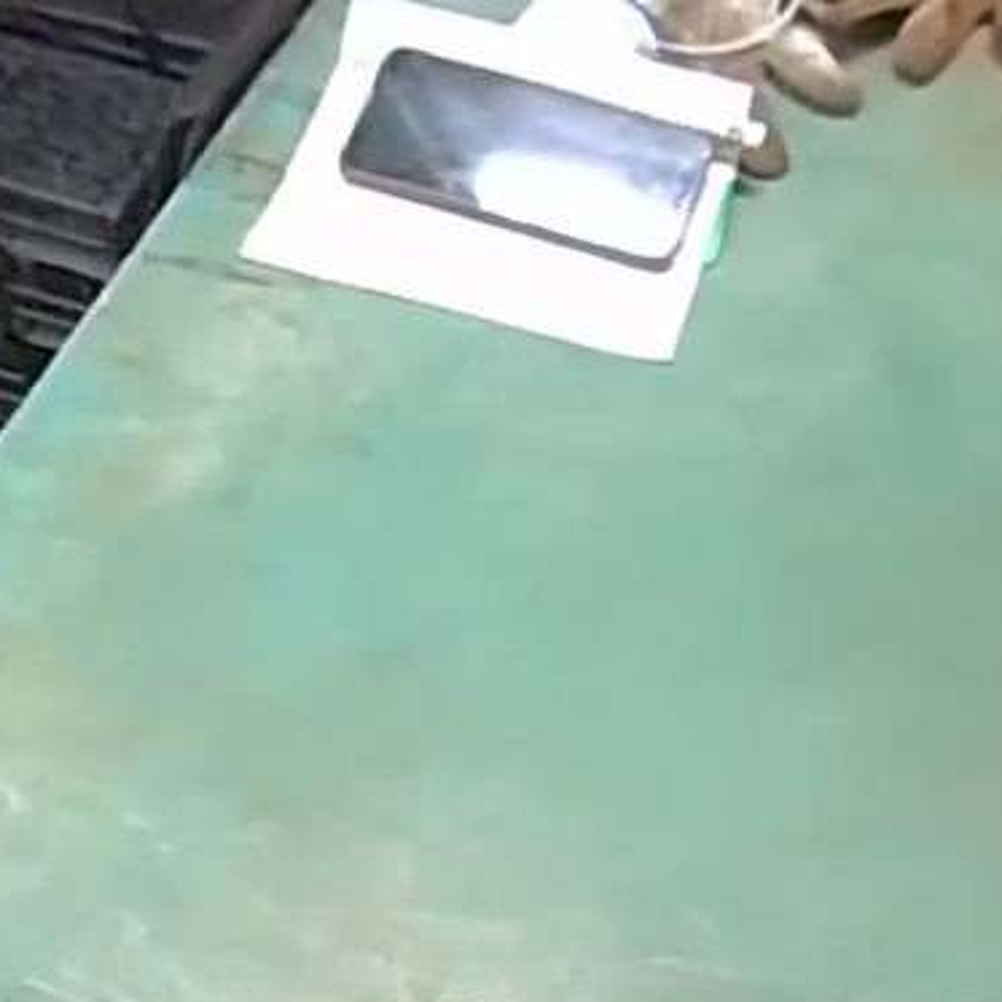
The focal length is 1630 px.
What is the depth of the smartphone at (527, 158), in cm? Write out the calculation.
Edge pixels: (361, 111), (695, 209)
Actual size parallel to the image plane ~ 16.3 cm
Size in the image = sqrt((695 - 361)**2 + (209 - 111)**2) = 348 px
Depth = focal length * actual size / size in the image = 1630 * 16.3 / 348 = 76.3 cm
